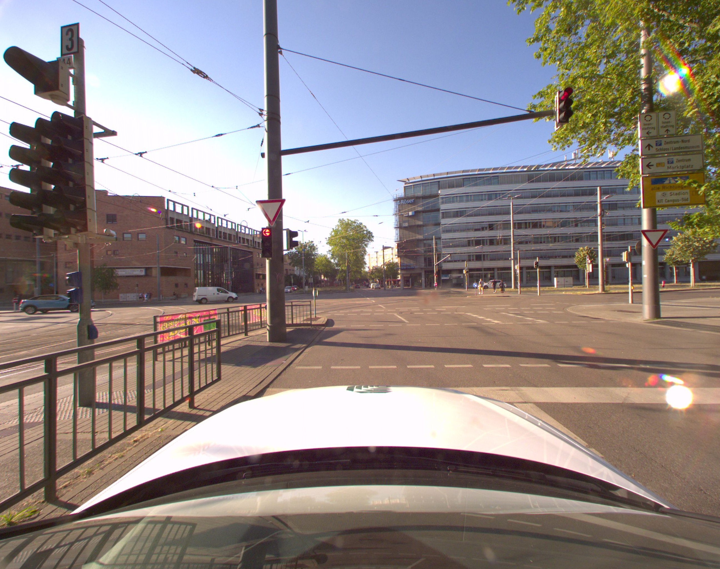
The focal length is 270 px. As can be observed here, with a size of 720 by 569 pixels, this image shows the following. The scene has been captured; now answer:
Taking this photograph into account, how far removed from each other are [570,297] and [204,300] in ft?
116

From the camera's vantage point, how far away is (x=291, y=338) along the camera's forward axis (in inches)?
310

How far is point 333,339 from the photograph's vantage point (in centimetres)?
771

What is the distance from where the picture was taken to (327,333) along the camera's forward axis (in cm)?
864

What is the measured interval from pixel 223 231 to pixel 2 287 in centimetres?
3997

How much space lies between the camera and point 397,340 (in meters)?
7.32

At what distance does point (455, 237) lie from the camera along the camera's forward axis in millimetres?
59455

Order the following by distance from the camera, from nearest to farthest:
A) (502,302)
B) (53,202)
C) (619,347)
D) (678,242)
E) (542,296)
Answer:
(53,202) → (619,347) → (502,302) → (542,296) → (678,242)

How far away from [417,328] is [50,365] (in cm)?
940

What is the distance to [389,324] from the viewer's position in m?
10.4

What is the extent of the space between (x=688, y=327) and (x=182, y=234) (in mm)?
71159

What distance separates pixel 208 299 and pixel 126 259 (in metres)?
37.2

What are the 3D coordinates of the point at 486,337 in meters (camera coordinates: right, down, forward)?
(3.37, 1.50, 7.45)

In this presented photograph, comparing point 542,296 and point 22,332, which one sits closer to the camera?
point 22,332

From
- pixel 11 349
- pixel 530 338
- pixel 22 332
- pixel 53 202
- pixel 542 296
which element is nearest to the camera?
pixel 53 202

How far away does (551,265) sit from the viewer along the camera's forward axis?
58419 millimetres

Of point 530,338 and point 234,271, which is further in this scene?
point 234,271

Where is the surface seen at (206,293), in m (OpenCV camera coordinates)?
(-17.48, 1.14, 29.66)

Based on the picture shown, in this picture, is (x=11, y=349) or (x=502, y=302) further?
(x=502, y=302)

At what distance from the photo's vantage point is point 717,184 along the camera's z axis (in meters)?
10.3

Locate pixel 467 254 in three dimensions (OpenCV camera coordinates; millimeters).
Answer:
(22459, -6153, 59026)

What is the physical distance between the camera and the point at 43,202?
3.24 metres

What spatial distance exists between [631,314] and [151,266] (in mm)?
67625
